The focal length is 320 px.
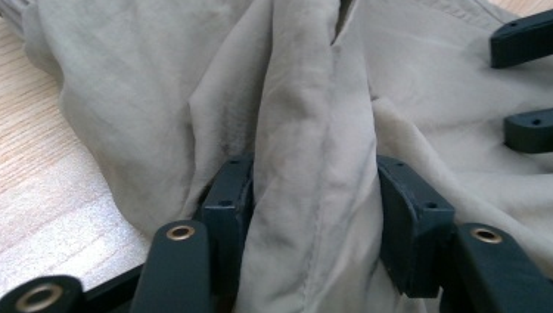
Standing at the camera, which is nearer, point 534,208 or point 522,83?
point 534,208

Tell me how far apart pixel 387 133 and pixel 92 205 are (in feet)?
0.329

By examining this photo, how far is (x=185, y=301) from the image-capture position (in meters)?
0.053

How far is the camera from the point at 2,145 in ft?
0.377

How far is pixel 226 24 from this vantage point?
13.8 cm

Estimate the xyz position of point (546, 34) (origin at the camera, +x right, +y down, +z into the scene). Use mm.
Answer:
(130, -59, 152)

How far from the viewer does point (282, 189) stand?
0.251 ft

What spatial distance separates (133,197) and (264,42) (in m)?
0.064

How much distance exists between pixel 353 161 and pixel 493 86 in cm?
12.1

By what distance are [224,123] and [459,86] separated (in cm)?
12.1

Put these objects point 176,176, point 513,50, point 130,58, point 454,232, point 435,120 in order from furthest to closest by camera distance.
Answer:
point 513,50
point 435,120
point 130,58
point 176,176
point 454,232

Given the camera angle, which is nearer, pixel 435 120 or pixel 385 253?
pixel 385 253

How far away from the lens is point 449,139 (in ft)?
0.432

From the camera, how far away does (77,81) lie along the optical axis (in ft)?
0.329

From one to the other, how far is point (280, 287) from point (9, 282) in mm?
87

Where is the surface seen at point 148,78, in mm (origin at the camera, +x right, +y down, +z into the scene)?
(-44, -27, 111)

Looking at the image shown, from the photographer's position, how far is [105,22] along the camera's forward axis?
123 mm

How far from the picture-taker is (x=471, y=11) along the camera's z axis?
6.99 inches

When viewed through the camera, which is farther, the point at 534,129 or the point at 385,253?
the point at 534,129

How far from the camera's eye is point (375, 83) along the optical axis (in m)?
0.140

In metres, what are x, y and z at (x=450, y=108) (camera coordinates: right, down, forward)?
(0.078, -0.022, 0.142)

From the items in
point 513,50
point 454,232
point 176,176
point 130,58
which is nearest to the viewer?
point 454,232

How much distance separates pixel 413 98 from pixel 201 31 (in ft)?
0.314
